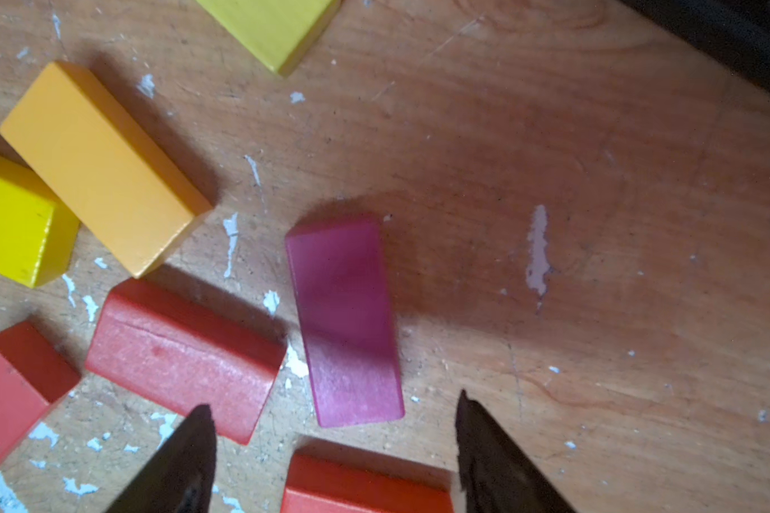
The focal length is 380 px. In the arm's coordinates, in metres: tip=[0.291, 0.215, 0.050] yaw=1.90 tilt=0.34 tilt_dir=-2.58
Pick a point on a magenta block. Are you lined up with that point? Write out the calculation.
Magenta block: at (342, 317)
Going straight down, the gripper lands at: (345, 373)
Gap right in the picture ≈ -0.001 m
Gap up in the picture ≈ 0.017 m
Picture right, in the arm's axes = (cos(yaw), sin(yaw)) = (cos(1.90), sin(1.90)) = (-0.323, 0.946)
Picture up, in the arm's axes = (-sin(yaw), cos(yaw)) = (-0.946, -0.323)
Move = gap right · picture right + gap up · picture up = -0.001 · (-0.323, 0.946) + 0.017 · (-0.946, -0.323) = (-0.016, -0.006) m
Goal = tip + move = (0.291, 0.215) + (-0.016, -0.006) = (0.275, 0.209) m
Length of the move = √((-0.016)² + (-0.006)²) = 0.017 m
Lined up (within 0.02 m)? 0.017 < 0.02, so yes
